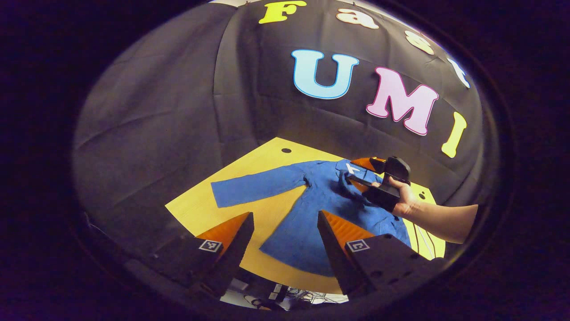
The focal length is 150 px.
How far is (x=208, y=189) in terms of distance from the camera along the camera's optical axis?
1.452 ft

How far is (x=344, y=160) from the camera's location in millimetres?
654

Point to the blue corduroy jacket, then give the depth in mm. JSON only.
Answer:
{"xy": [311, 214], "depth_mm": 379}

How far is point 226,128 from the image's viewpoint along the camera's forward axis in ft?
2.55

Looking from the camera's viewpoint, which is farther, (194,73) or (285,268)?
(194,73)

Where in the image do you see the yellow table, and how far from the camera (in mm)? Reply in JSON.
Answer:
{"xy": [196, 209], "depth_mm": 363}

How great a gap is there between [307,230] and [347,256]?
0.974ft

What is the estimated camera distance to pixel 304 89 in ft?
1.98

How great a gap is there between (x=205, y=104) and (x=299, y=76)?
0.52 metres

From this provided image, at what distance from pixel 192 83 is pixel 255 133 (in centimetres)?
54.7

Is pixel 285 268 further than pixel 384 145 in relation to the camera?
No

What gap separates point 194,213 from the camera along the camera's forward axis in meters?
0.35

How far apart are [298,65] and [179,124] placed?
0.69 metres

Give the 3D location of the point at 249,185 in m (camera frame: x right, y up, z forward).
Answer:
(-0.119, -0.083, 0.465)

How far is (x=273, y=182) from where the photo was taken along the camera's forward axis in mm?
485

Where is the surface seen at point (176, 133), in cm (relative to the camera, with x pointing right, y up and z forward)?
(-55.7, 18.1, 56.2)

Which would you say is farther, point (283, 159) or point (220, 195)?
point (283, 159)

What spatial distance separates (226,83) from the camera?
0.64 metres

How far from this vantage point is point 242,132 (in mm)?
863
